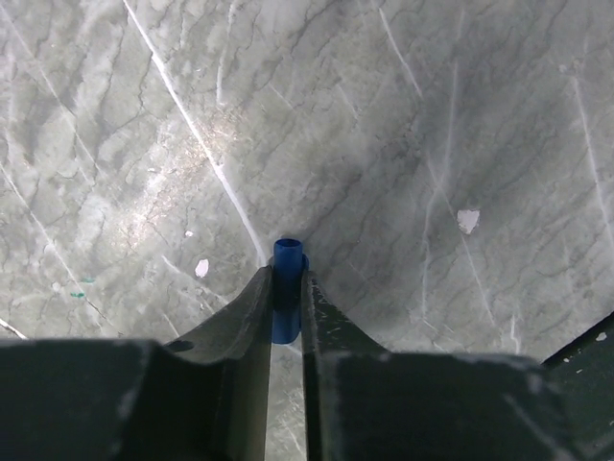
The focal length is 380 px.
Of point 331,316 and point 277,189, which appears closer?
point 331,316

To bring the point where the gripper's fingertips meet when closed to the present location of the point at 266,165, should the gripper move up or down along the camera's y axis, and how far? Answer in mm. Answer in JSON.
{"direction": "up", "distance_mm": 43}

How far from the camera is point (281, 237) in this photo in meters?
0.148

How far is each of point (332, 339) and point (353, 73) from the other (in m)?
0.092

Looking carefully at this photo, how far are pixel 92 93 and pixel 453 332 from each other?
0.553 ft

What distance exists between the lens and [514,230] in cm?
14.3

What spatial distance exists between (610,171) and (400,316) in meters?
0.094

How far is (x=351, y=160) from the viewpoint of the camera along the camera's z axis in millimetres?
138

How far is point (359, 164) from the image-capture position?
0.452 feet

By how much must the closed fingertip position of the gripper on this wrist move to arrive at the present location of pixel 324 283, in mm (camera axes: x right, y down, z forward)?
(14, 3, 4)

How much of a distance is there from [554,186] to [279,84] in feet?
0.351

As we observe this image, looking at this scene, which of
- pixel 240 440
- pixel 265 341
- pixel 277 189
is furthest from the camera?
pixel 277 189

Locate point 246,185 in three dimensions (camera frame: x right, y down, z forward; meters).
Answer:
(-0.023, -0.018, 0.142)

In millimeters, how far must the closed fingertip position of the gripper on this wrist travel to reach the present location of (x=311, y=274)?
14

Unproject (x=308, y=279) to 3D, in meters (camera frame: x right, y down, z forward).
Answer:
(0.001, 0.016, 0.128)

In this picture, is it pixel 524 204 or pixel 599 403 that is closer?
pixel 524 204

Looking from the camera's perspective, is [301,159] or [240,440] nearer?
[240,440]

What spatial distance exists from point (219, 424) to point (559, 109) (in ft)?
0.471

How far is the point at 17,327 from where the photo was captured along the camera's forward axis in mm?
166

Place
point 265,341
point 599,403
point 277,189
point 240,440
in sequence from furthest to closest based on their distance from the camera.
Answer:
point 599,403
point 277,189
point 265,341
point 240,440

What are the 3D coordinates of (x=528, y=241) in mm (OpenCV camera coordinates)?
(86, 3, 144)

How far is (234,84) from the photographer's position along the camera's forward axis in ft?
0.431

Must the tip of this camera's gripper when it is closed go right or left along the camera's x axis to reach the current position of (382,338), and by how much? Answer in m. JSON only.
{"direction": "right", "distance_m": 0.038}

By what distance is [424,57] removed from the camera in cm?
12.6

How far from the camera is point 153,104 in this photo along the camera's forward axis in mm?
135

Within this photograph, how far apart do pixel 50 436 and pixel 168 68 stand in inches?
5.05

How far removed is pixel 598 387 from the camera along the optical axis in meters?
0.160
